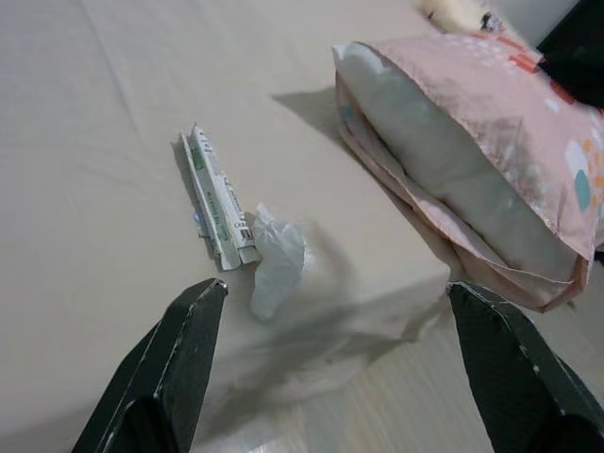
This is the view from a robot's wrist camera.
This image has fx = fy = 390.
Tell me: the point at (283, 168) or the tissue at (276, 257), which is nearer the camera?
That's the tissue at (276, 257).

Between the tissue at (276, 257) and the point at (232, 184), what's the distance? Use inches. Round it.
Looks like 4 inches.

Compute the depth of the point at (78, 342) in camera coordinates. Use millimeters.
It's 247 millimeters away.

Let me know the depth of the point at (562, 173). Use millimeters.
It's 440 millimeters away.

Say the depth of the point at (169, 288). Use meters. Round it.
About 0.29 meters.

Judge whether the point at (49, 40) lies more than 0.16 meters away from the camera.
yes

